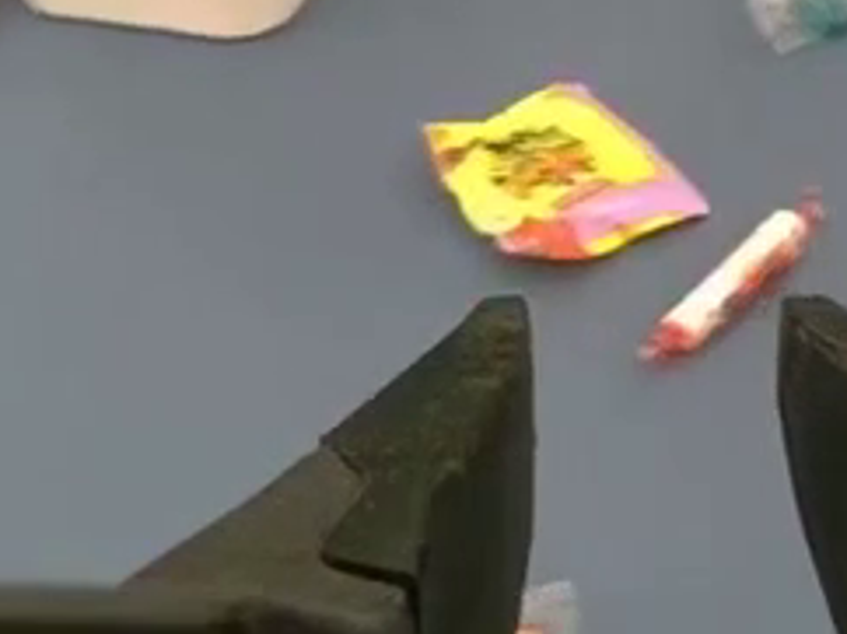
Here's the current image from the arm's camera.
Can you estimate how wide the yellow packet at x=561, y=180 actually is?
approximately 7.2 cm
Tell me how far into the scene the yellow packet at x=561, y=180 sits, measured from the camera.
approximately 38.1 cm
